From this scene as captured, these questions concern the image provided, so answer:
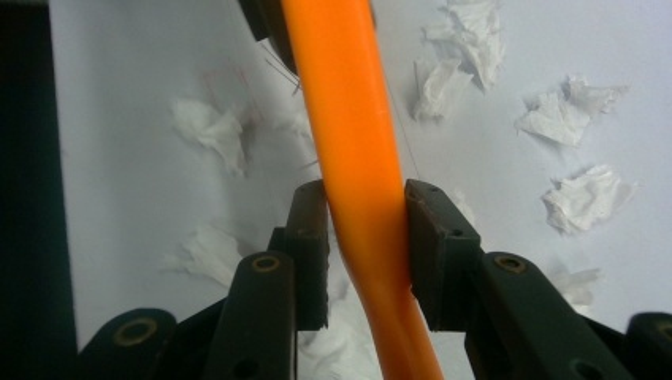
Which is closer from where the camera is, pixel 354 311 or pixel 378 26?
pixel 354 311

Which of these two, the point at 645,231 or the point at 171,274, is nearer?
the point at 171,274

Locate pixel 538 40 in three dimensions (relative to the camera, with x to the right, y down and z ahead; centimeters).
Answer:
(15.2, -11.2, 25.7)

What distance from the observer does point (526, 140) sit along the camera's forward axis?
0.766ft

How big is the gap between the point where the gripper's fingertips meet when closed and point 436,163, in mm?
124

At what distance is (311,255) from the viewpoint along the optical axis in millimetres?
76

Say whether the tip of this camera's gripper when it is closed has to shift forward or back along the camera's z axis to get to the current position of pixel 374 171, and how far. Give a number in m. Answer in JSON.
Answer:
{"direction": "back", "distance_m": 0.022}

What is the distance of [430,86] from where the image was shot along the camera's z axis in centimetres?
21.7

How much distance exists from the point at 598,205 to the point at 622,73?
0.117 meters

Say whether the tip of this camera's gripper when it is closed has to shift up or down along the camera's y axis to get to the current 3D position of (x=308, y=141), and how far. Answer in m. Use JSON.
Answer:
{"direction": "up", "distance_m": 0.036}

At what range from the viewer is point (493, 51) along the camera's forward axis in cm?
23.5

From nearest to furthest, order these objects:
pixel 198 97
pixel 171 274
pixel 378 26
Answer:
pixel 171 274 < pixel 198 97 < pixel 378 26

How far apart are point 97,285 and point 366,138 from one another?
0.172m

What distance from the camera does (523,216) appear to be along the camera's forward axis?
219 millimetres

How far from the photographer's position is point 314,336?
0.182 meters

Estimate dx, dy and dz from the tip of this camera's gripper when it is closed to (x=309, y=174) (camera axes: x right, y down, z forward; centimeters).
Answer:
(-2.4, -1.5, 9.6)

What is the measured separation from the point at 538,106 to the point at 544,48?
53 mm

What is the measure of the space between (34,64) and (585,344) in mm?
284

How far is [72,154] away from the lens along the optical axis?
0.194m

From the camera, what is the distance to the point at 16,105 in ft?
0.650

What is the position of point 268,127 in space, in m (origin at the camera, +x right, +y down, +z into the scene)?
(-0.041, -0.038, 0.212)

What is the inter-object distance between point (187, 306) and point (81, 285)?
0.055 meters

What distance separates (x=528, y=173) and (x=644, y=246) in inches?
3.49

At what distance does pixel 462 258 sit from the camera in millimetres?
73

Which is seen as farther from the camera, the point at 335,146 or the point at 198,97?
the point at 198,97

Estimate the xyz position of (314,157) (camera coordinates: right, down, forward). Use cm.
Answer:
(-1.3, -2.0, 21.1)

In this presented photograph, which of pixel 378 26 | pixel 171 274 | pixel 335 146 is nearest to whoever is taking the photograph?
pixel 335 146
